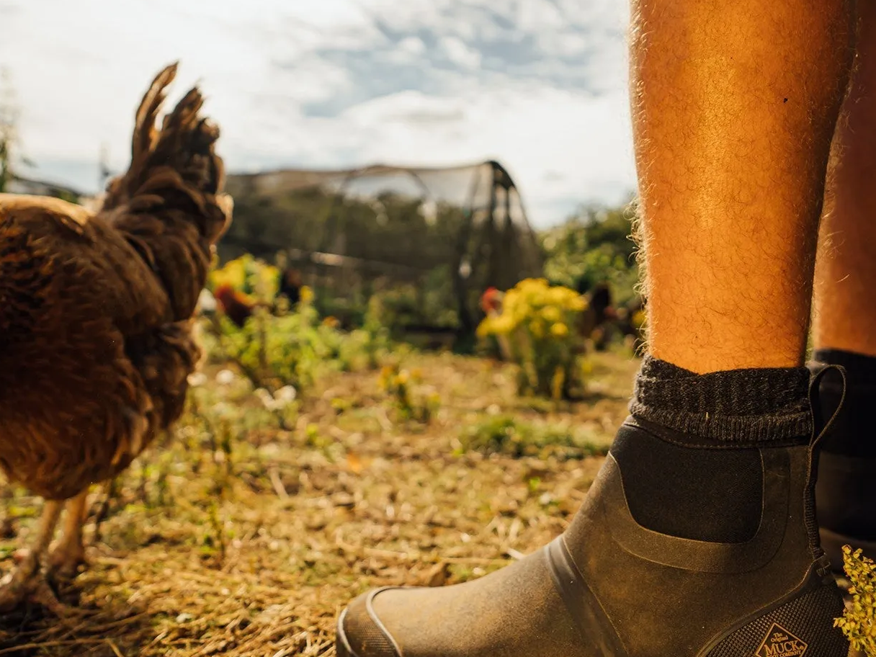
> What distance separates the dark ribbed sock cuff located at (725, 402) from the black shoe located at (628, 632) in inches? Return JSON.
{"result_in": 5.8}
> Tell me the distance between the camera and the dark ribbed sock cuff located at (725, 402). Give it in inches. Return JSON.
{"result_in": 18.8}
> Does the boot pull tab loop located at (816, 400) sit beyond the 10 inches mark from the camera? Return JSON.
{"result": true}
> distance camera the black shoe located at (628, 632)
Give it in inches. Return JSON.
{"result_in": 19.0}
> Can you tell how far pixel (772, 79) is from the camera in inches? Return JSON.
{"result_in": 18.3}
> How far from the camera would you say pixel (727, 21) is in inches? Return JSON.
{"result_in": 18.4}
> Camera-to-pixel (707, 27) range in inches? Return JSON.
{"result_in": 18.6}
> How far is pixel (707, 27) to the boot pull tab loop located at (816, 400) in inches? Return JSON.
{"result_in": 9.1}
